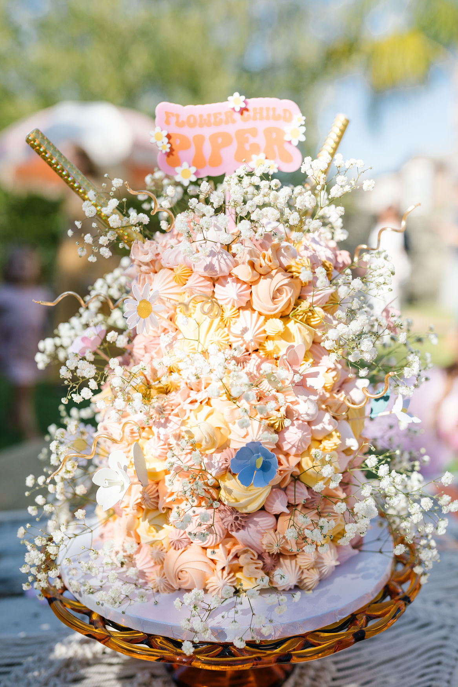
- the lavender cake board at [296, 616] distance to camera: 441mm
- point [144, 505] distance to camera: 485mm
- the pink cake topper distance to camera: 531mm
- point [211, 261] distance to camera: 471mm
